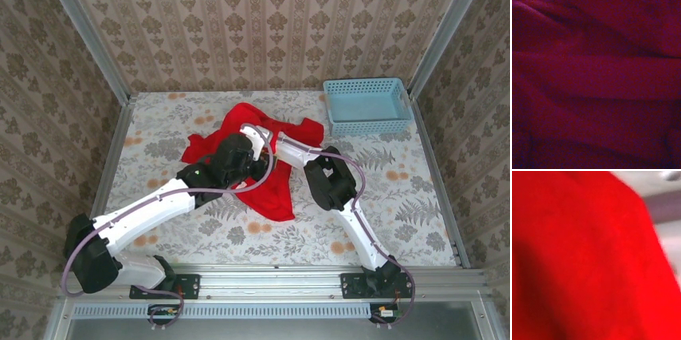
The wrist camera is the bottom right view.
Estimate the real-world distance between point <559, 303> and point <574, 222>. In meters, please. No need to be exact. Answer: 0.02
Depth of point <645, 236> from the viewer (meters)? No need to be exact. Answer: 0.07
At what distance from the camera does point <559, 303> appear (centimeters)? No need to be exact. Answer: 7
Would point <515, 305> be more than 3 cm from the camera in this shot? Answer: Yes.
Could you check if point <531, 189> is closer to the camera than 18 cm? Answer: Yes.
